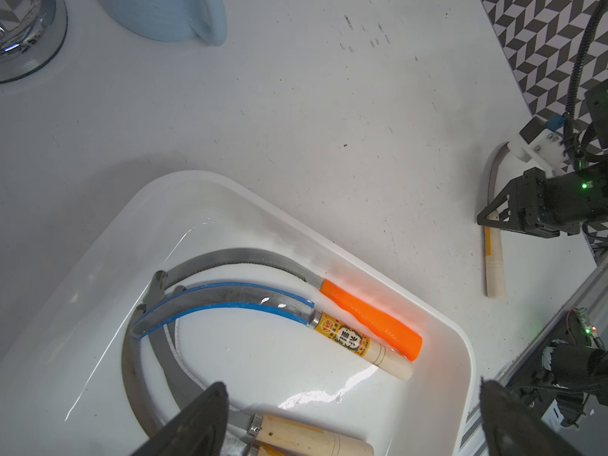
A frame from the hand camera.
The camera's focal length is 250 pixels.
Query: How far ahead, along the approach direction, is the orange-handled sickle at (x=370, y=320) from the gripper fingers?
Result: 16.7 centimetres
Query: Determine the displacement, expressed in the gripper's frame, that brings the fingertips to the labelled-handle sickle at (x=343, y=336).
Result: right: 0.4 centimetres; down: 12.4 centimetres; forward: 14.4 centimetres
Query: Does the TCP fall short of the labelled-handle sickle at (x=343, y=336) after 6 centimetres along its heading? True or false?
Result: true
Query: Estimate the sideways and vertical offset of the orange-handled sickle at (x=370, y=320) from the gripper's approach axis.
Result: right: 3.5 centimetres; down: 12.3 centimetres
